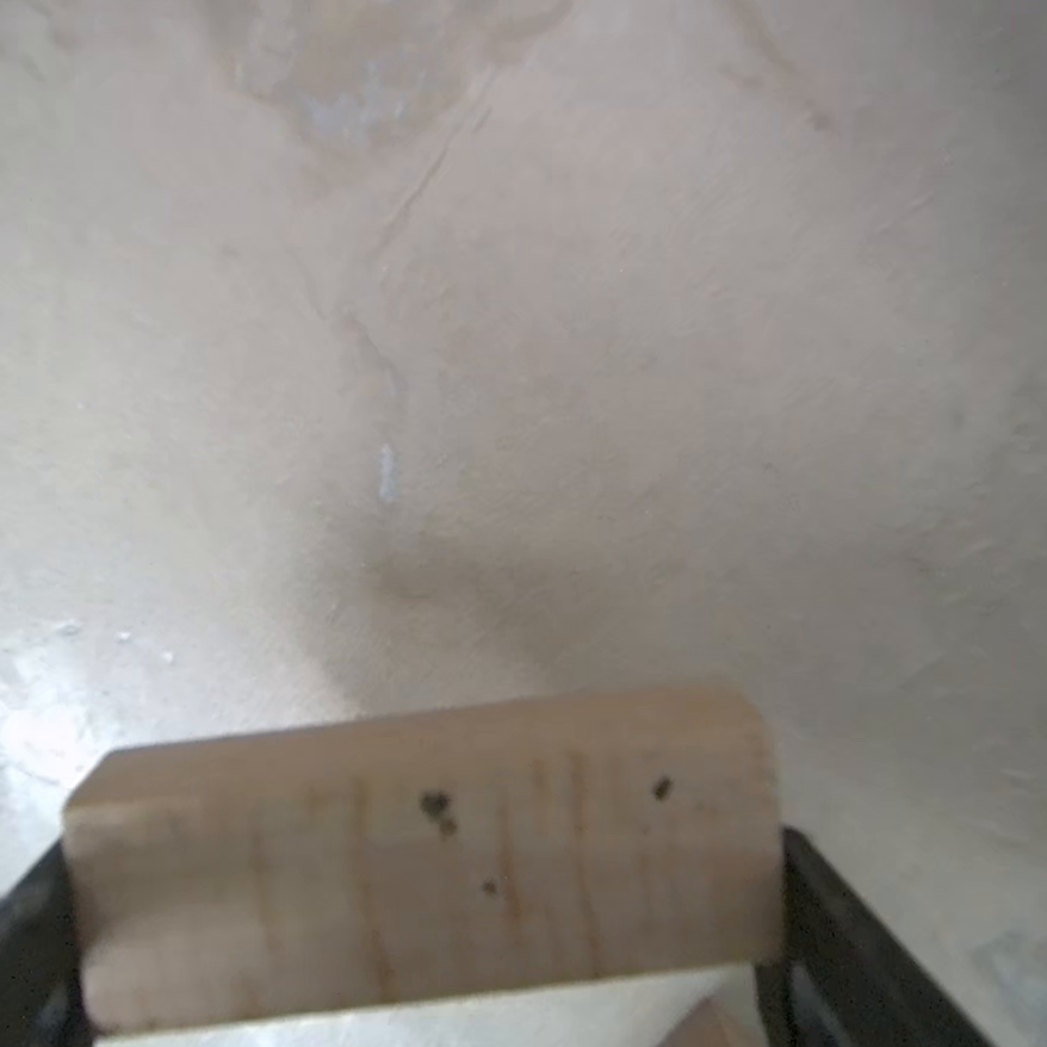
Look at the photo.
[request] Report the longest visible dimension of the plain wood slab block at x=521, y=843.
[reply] Approx. 0.073 meters.
